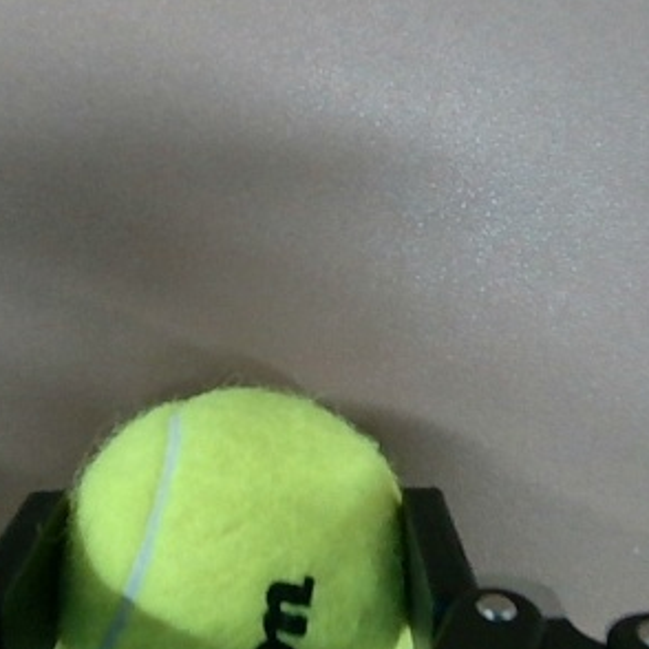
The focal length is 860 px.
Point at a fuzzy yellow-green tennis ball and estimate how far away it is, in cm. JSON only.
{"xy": [235, 575], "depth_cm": 12.1}
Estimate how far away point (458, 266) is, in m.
0.18
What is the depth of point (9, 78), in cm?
18.0
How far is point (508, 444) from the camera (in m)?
0.18
